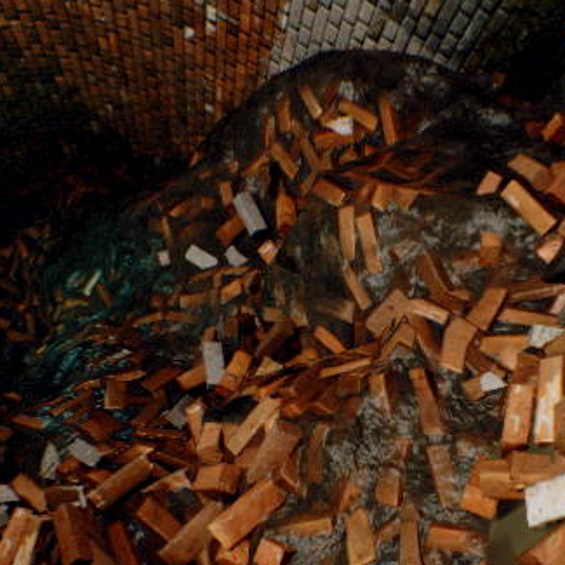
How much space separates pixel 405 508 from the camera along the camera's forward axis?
2006mm

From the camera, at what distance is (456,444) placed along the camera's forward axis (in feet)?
6.97

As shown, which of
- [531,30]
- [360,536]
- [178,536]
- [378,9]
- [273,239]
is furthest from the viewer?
[273,239]

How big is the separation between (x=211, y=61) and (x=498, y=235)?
3311mm

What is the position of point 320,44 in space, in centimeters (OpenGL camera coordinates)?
(30, 163, -431)

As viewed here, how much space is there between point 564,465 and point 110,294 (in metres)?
4.61

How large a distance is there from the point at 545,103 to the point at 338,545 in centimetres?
274

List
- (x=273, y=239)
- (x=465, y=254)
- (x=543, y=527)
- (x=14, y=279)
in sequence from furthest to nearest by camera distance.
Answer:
(x=14, y=279) > (x=273, y=239) > (x=465, y=254) > (x=543, y=527)

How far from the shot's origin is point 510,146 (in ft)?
10.8

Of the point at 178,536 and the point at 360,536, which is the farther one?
the point at 178,536

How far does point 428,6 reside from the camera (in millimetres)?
3582

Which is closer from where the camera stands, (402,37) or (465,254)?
(465,254)

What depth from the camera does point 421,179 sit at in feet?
10.9

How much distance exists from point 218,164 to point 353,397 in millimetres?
2866

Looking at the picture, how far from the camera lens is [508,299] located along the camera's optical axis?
99.6 inches

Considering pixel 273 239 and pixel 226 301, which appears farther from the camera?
pixel 273 239

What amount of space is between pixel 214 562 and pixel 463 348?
1426 mm

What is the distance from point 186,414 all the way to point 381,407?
1.46 metres

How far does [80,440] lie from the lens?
3071 millimetres

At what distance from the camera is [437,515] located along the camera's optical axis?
189 cm

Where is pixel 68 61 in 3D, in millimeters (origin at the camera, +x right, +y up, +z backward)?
(-1851, 1870, -5600)

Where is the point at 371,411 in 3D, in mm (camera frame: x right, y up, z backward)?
(369, -540, -2219)

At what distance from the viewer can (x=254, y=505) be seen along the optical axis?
219 cm
